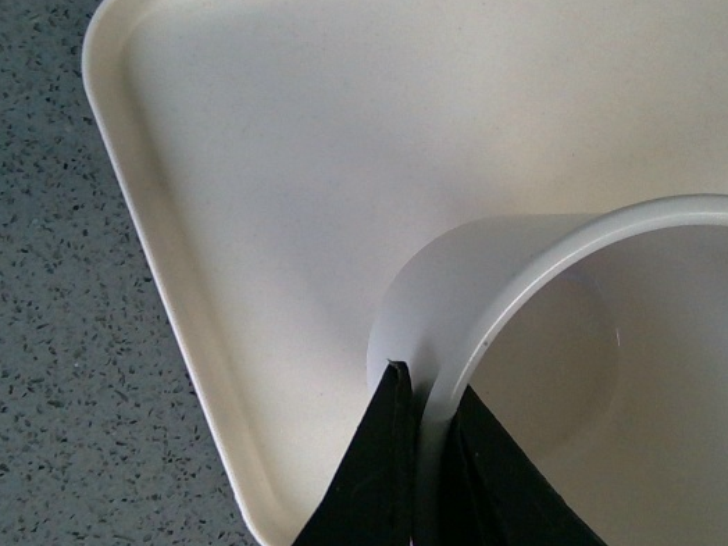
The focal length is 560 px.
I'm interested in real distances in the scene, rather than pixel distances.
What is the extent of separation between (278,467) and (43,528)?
0.082 m

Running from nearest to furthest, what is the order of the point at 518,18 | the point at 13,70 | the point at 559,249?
1. the point at 559,249
2. the point at 13,70
3. the point at 518,18

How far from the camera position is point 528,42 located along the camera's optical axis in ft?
0.679

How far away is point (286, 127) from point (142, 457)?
5.02 inches

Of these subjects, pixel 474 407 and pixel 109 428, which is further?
pixel 109 428

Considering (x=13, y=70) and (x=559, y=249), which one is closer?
(x=559, y=249)

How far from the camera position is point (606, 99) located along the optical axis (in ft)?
0.694

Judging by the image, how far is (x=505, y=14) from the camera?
0.205 meters

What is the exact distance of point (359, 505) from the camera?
6.6 cm

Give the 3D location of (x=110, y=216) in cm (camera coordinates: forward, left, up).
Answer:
(19.1, 8.8, 2.0)

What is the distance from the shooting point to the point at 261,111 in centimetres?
19.6

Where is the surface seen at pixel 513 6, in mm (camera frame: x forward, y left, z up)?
(206, -56, 100)

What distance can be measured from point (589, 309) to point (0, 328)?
0.195m

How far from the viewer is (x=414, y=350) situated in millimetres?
102

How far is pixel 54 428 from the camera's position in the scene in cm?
19.1

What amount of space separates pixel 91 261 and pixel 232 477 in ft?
0.289

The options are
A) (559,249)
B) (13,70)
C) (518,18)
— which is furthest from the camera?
(518,18)

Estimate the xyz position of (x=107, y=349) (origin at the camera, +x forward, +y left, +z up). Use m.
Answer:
(0.192, 0.089, -0.027)

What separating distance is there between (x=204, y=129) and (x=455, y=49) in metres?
0.096

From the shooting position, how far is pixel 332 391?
0.665ft

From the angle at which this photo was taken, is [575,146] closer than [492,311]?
No

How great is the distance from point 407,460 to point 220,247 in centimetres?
13.8

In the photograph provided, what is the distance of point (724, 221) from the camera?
0.264 ft
